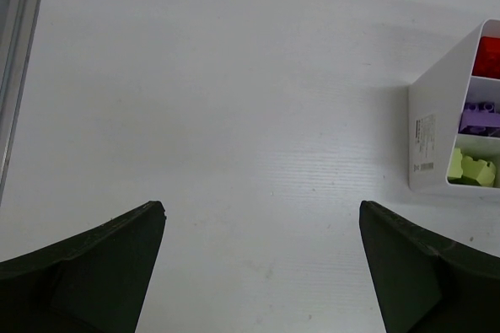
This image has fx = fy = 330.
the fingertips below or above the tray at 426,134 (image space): below
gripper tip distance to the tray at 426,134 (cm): 29.2
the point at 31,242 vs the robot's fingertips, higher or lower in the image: lower
